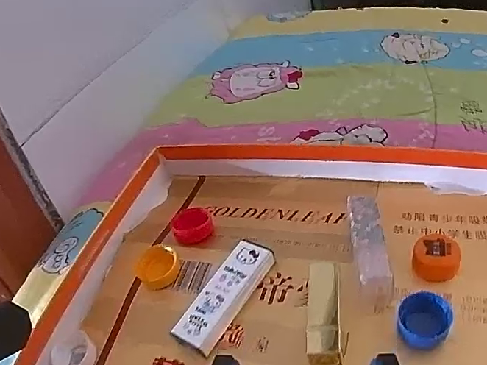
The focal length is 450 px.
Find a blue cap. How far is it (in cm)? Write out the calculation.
Location: (424, 319)
Edge pixels: (395, 317), (452, 324)
Size in the image = √((452 - 395)² + (324 - 317)²) = 57 px
Physical size ≈ 3.2 cm
Distance = focal length · physical size / size in the image = 450 · 3.2 / 57 = 25.3 cm
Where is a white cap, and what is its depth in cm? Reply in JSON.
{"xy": [73, 353], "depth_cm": 25.4}
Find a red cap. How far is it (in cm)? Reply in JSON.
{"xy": [193, 224], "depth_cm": 31.5}
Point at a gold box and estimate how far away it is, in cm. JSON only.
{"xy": [323, 315], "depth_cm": 23.9}
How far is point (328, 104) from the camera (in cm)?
43.6
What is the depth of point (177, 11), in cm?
52.6
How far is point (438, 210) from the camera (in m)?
0.310
